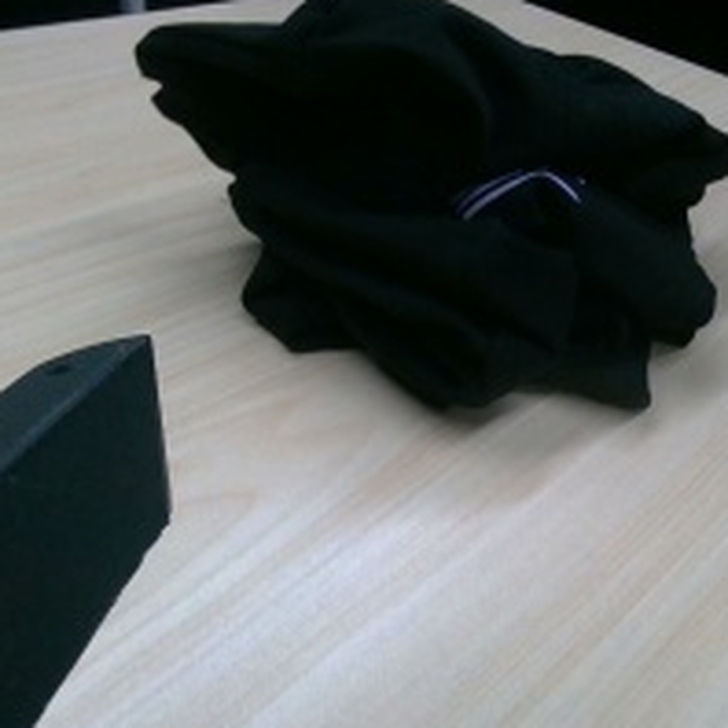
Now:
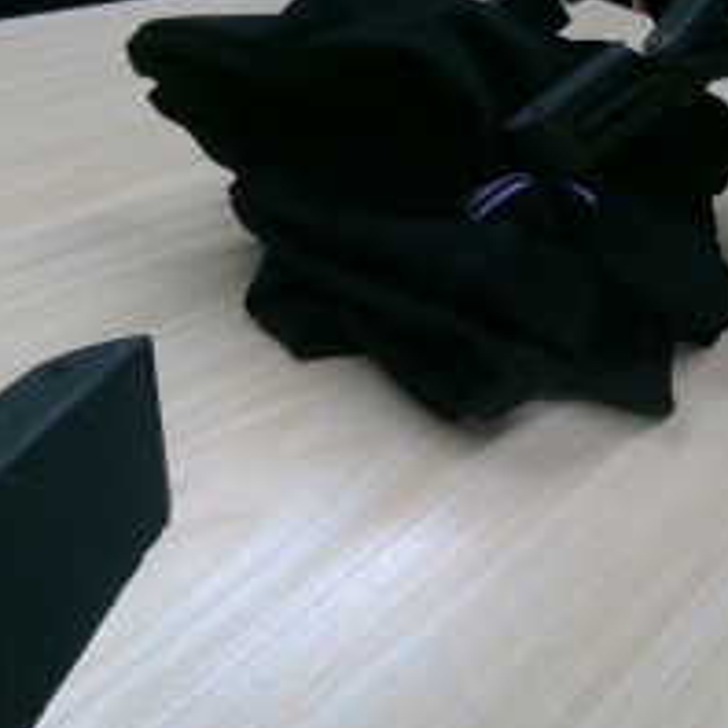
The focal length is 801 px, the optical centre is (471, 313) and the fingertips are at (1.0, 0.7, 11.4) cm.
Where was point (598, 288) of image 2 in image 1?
[579, 285]
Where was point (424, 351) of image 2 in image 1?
[414, 343]
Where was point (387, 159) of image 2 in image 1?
[382, 161]
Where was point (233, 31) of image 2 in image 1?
[239, 36]
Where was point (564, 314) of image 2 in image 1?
[548, 308]
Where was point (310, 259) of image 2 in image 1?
[306, 255]
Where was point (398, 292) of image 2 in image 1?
[391, 286]
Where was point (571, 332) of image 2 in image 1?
[554, 326]
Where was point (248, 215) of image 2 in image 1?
[247, 212]
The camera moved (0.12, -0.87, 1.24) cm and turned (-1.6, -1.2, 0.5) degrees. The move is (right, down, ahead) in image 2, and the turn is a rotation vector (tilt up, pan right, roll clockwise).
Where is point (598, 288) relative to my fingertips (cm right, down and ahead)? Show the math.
Same point in image 1: (579, 285)
Lens distortion: small
Without the rotation = (579, 285) rotated by (1.6, 1.2, -0.5) degrees = (596, 261)
Parallax in y = 261 - 288 = -27 px
Pixels from centre = 261 - 313 = -52 px
Depth = (focal length * move down - pixels from centre * move ahead) / parallax = (801 * (-0.87) - (-52) * 1.24) / (-27) = (-696.87 - (-64.48)) / (-27) = -632.39 / (-27) = 23.4 cm
Right of the camera = (x - centre x) * depth / focal length = (598 - 471) * 23.4 / 801 = 3.7 cm
Down from the camera = (y - centre y) * depth / focal length = (288 - 313) * 23.4 / 801 = -0.7 cm
From the fingertips = (right, down, depth) - fingertips = (3.7, -0.7, 23.4) - (1.0, 0.7, 11.4) = (2.7, -1.4, 12.0) cm
Between the fingers? no
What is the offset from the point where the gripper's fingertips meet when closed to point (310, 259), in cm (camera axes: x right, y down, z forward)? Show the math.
Same point in image 1: (306, 255)
Lens distortion: small
Without the rotation = (306, 255) rotated by (1.6, 1.2, -0.5) degrees = (322, 234)
Parallax in y = 234 - 259 = -25 px
Pixels from centre = 234 - 313 = -79 px
Depth = (focal length * move down - pixels from centre * move ahead) / parallax = (801 * (-0.87) - (-79) * 1.24) / (-25) = (-696.87 - (-97.96)) / (-25) = -598.91 / (-25) = 24.0 cm
Right of the camera = (x - centre x) * depth / focal length = (310 - 471) * 24.0 / 801 = -4.8 cm
Down from the camera = (y - centre y) * depth / focal length = (259 - 313) * 24.0 / 801 = -1.6 cm
From the fingertips = (right, down, depth) - fingertips = (-4.8, -1.6, 24.0) - (1.0, 0.7, 11.4) = (-5.8, -2.3, 12.6) cm
Between the fingers? no
